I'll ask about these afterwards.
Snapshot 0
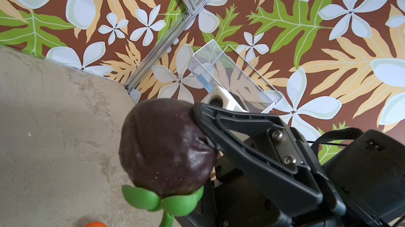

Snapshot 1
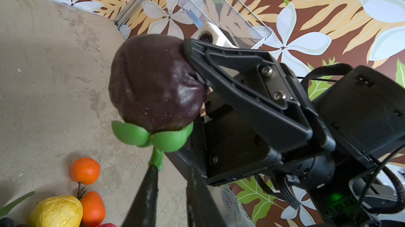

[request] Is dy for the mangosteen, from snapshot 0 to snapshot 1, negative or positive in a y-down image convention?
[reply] Negative
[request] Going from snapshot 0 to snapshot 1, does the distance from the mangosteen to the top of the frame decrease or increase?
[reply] Decrease
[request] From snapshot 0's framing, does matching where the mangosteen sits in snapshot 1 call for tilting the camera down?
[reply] Yes
